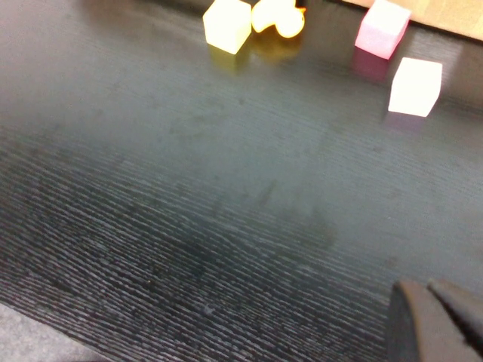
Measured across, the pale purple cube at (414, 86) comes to 4.4 cm.
